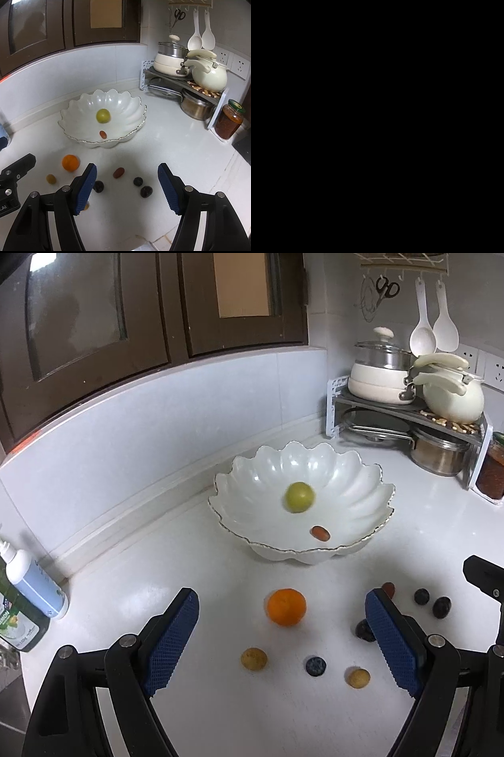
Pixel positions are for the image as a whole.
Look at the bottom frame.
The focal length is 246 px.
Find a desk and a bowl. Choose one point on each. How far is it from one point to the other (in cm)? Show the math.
Desk: at (189, 557), depth: about 36.2 cm
Bowl: at (244, 477), depth: about 43.0 cm
Difference in the image plane: about 15.6 cm
Depth difference = 43.0 - 36.2 = 6.8 cm
Distance = sqrt(difference in the image plane^2 + depth difference^2) = sqrt(15.6^2 + 6.8^2) = 17.0 cm
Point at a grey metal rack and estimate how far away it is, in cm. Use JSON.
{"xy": [412, 413], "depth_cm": 45.9}
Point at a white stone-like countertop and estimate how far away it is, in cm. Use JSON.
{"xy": [244, 712], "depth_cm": 19.8}
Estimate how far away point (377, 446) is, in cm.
60.2
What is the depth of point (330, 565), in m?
0.336
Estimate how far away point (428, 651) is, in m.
0.064
